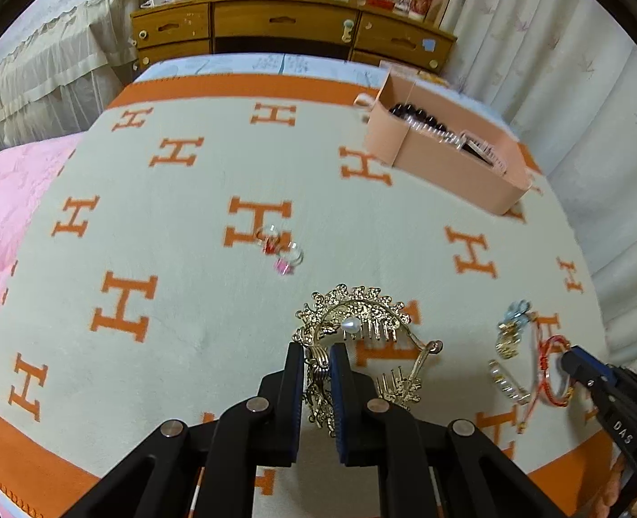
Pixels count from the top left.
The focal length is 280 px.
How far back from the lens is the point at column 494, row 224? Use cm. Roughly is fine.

23 cm.

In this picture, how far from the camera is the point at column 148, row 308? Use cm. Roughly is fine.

15 cm.

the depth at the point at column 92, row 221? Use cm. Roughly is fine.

17 cm.

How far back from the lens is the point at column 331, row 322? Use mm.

125 mm.

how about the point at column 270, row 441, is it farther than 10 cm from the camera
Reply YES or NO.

NO.

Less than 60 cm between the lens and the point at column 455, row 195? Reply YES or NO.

YES.

